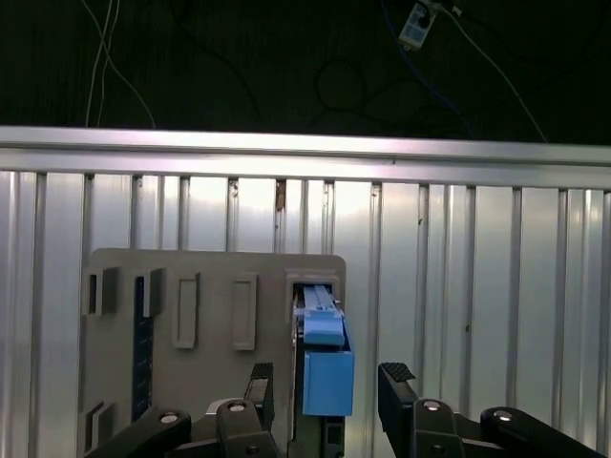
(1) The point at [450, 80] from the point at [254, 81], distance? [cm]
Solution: 59.3 cm
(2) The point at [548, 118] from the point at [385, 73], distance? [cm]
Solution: 52.2 cm
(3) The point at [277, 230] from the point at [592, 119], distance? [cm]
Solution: 128.5 cm
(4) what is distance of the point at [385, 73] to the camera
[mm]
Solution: 1140 mm
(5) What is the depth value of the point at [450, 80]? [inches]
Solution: 45.0 in
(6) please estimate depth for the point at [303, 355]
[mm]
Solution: 158 mm
